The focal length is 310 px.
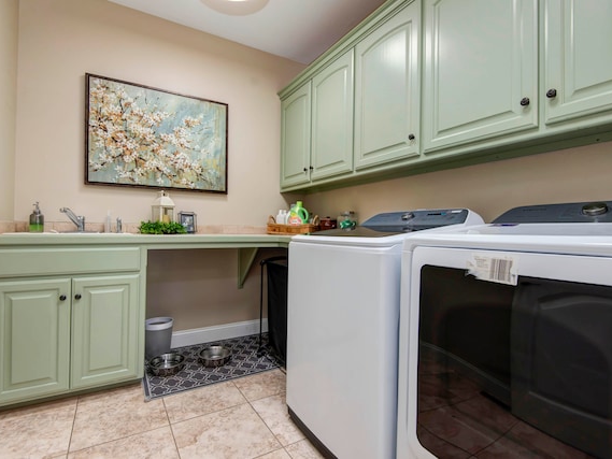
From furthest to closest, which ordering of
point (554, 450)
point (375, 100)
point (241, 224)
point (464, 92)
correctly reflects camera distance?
point (241, 224) → point (375, 100) → point (464, 92) → point (554, 450)

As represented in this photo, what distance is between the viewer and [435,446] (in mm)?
899

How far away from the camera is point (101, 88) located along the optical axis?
2.13 meters

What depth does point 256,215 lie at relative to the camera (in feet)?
9.28

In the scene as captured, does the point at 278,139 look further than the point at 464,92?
Yes

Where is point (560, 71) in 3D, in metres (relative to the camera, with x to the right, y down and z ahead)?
(0.92, -0.57, 1.16)

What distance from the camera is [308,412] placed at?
1.39 metres

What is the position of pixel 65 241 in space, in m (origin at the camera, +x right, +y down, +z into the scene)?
(-1.26, 0.06, 1.60)

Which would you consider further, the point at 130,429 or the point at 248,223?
the point at 248,223

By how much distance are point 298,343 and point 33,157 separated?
205 centimetres

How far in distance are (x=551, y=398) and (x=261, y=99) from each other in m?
2.82

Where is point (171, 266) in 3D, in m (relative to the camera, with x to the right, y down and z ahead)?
(-1.08, 0.29, 2.46)

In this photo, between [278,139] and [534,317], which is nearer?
[534,317]

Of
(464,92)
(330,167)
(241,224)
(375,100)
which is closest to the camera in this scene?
(464,92)

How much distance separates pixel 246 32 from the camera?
2541 mm

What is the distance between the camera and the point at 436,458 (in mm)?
892

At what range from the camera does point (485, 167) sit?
1.69m

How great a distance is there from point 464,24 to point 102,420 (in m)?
2.54

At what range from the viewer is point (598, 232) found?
0.93 meters

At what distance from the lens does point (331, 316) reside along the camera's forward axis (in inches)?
48.8

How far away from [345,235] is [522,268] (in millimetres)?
697

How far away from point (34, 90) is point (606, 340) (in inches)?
114

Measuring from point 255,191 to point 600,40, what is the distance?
2281mm
